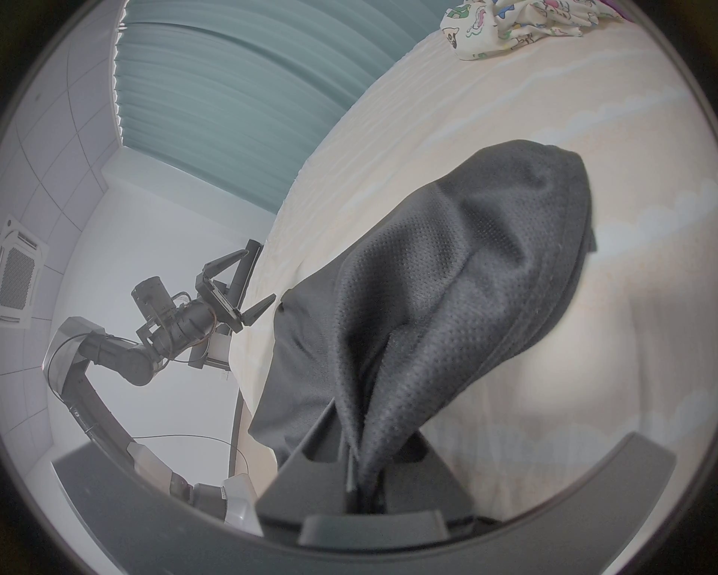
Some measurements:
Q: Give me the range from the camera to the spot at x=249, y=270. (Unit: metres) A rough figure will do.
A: 2.1
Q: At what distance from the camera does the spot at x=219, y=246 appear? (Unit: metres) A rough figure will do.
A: 2.0
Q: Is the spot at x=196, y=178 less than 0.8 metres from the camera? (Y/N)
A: N
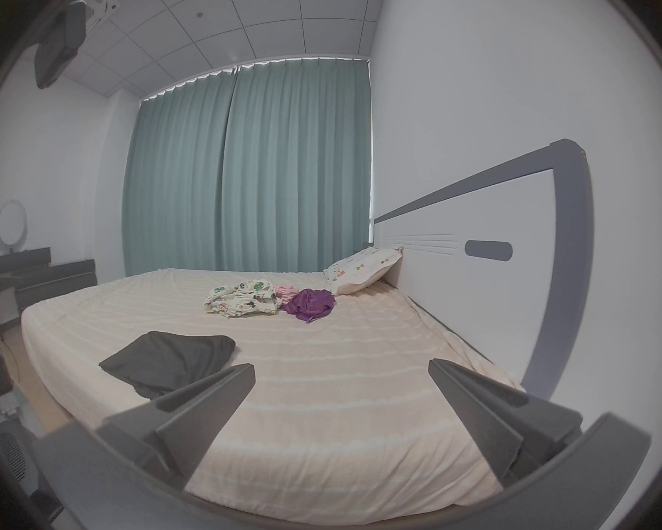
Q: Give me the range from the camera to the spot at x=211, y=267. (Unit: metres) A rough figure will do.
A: 1.9
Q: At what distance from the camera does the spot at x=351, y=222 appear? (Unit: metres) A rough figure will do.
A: 1.9
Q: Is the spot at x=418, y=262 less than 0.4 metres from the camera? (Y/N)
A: N
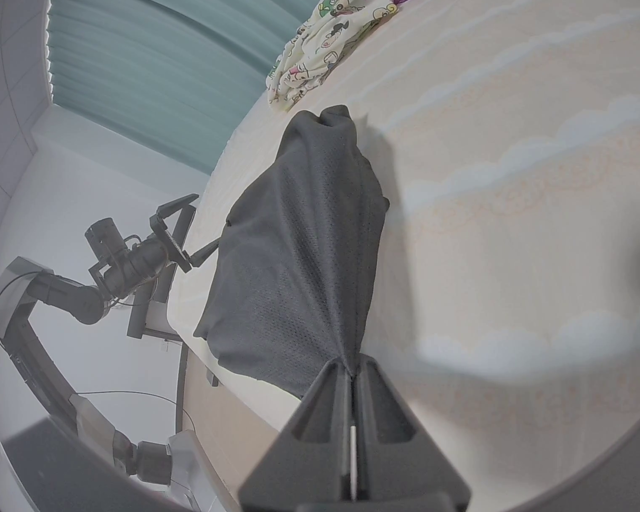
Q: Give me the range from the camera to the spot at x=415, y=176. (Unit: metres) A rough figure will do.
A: 0.1
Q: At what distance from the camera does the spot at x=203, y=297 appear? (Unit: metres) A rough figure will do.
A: 0.4
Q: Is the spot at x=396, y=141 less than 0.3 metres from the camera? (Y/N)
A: Y
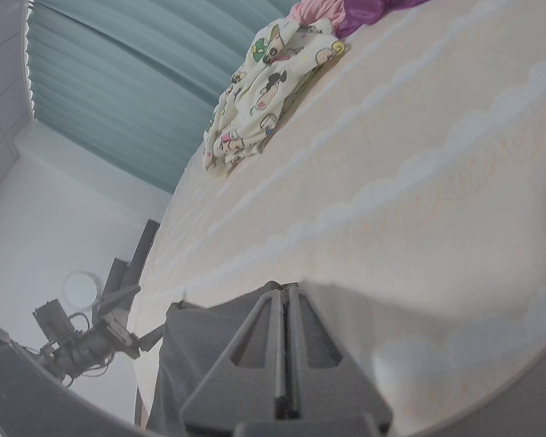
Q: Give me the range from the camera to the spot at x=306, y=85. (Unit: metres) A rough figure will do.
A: 0.2
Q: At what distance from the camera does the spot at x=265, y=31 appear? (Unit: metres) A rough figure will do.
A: 0.3
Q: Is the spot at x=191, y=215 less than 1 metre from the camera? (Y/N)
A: Y
